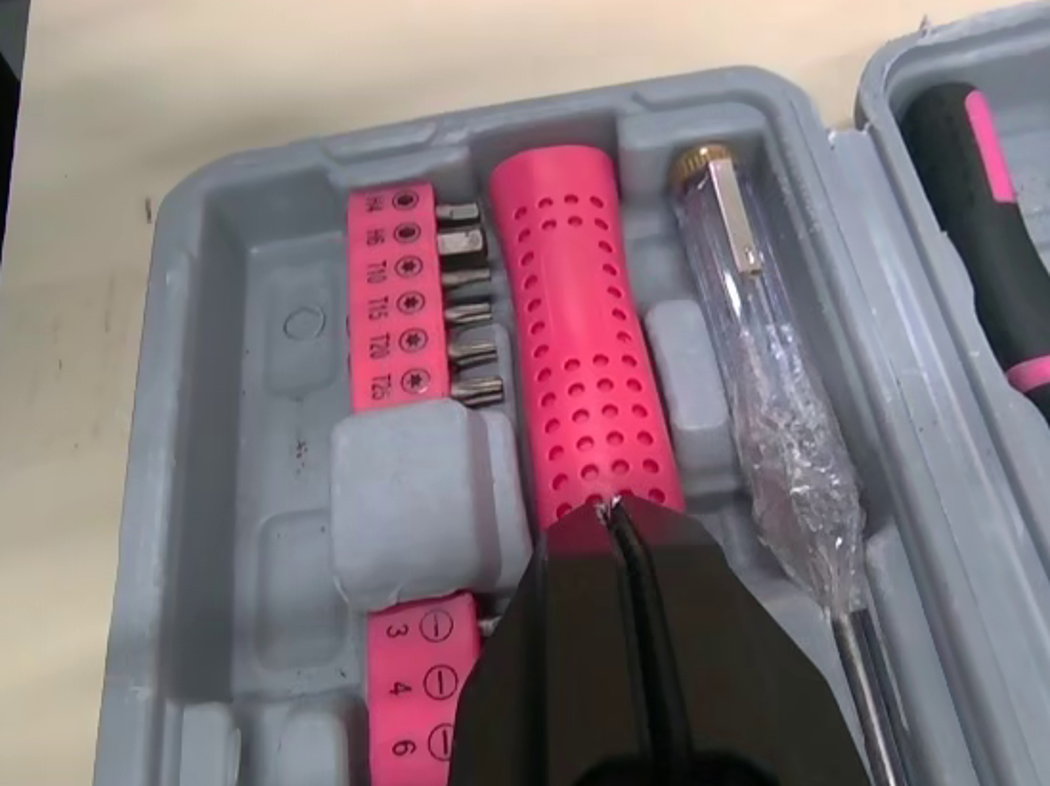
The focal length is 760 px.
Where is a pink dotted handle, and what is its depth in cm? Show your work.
Position in the image: (599, 438)
Edges: (518, 341), (640, 324)
Span in pixels = sqrt((640 - 518)^2 + (341 - 324)^2) = 123 px
Real span ≈ 1.9 cm
Depth = focal length * real span / span in pixels = 760 * 1.9 / 123 = 11.7 cm
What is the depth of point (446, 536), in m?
0.108
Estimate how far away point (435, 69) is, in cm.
17.1
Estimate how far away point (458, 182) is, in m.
0.139
